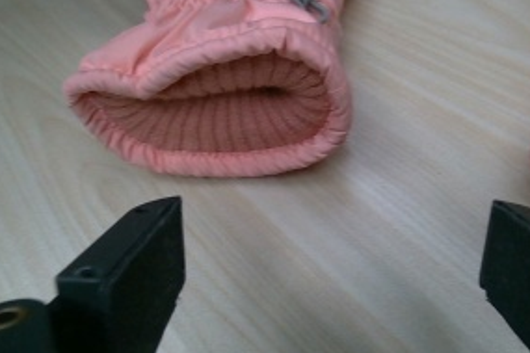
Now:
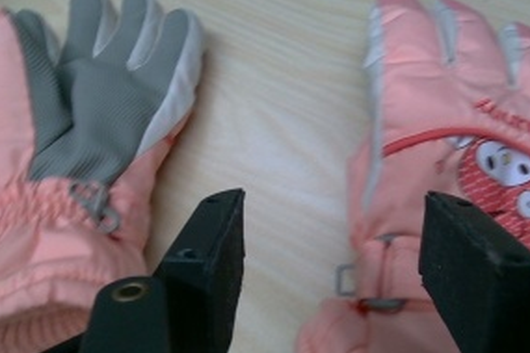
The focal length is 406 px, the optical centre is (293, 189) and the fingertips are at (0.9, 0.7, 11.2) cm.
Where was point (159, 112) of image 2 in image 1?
out of view
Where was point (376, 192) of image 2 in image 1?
out of view
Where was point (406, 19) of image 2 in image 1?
out of view
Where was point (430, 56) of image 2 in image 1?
out of view
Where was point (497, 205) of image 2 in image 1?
out of view
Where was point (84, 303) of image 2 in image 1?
[316, 61]
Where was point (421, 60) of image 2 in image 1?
out of view
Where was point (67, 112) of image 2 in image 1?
out of view
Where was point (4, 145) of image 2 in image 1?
out of view
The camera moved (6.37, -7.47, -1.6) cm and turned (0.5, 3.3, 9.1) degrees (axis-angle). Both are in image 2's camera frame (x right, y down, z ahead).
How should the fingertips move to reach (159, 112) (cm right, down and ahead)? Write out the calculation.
In image 1: out of view, so can't triangulate
Depth by eye ≈ 19.7 cm
Right of the camera = (x - centre x) × depth / focal length = (159 - 293) × 19.7 / 406 = -6.5 cm
Down from the camera = (y - centre y) × depth / focal length = (112 - 189) × 19.7 / 406 = -3.7 cm
From the fingertips = (right, down, depth) - fingertips = (-6.5, -3.7, 19.7) - (0.9, 0.7, 11.2) = (-7.4, -4.4, 8.5) cm
Between the fingers? no
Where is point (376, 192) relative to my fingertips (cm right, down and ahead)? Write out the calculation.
In image 1: out of view, so can't triangulate
Depth by eye ≈ 14.5 cm
Right of the camera = (x - centre x) × depth / focal length = (376 - 293) × 14.5 / 406 = 3.0 cm
Down from the camera = (y - centre y) × depth / focal length = (192 - 189) × 14.5 / 406 = 0.1 cm
From the fingertips = (right, down, depth) - fingertips = (3.0, 0.1, 14.5) - (0.9, 0.7, 11.2) = (2.1, -0.6, 3.3) cm
Between the fingers? no
